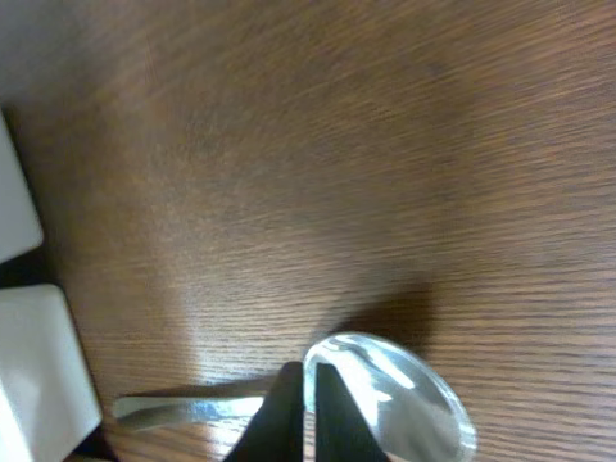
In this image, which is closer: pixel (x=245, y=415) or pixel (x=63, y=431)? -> Pixel (x=245, y=415).
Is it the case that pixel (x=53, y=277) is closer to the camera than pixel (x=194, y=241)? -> No.
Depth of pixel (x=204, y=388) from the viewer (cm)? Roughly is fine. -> Roughly 18 cm.
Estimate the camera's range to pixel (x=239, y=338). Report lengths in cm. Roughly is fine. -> Roughly 16 cm.
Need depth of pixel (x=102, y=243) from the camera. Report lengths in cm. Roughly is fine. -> Roughly 19 cm.
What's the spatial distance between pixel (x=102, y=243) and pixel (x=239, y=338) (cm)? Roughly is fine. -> Roughly 8 cm.
